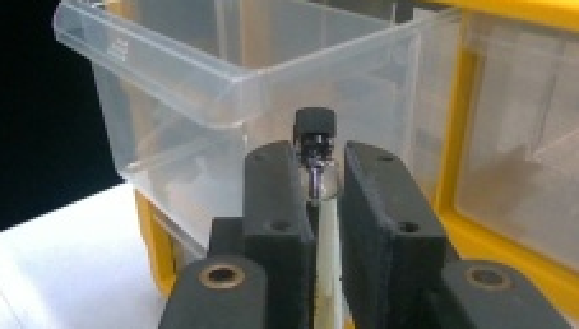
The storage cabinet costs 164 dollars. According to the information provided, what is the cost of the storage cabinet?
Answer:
164 dollars
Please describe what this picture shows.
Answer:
A dark gripper holds a small item with a black top in front of clear plastic drawers set in a yellow frame.
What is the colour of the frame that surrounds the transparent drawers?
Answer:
Yellow
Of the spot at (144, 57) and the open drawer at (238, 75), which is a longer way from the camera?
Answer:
The spot at (144, 57)
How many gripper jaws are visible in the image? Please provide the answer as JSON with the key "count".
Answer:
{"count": 2}
